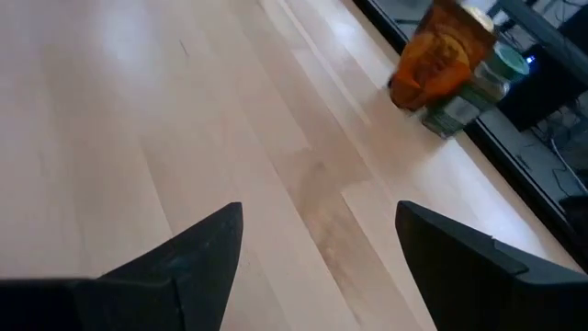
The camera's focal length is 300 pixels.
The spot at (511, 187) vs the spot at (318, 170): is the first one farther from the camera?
yes
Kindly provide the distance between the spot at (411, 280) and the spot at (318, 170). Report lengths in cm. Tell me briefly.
About 12 cm.
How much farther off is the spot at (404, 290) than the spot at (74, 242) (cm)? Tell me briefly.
Roughly 6 cm.
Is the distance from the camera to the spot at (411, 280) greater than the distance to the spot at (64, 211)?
yes
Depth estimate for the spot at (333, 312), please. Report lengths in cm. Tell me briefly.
Looks like 21 cm.
